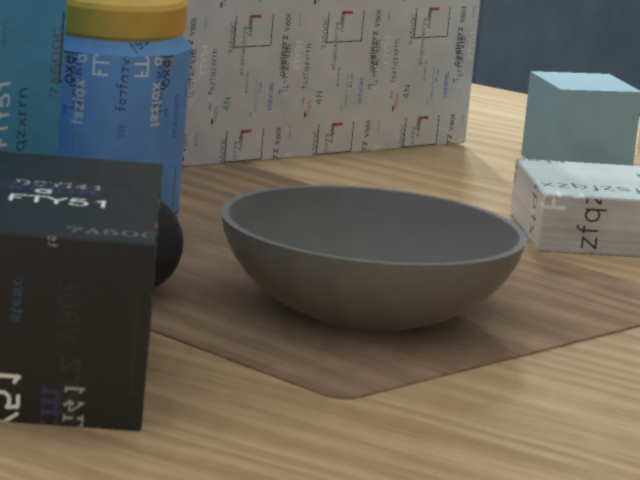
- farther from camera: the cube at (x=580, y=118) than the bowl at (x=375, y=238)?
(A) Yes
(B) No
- (A) Yes
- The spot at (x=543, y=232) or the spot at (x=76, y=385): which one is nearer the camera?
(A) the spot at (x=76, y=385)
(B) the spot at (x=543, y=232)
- (A) the spot at (x=76, y=385)
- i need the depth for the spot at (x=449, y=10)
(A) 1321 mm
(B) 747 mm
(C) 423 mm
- (A) 1321 mm
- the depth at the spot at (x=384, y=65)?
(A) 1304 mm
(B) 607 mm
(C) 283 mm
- (A) 1304 mm
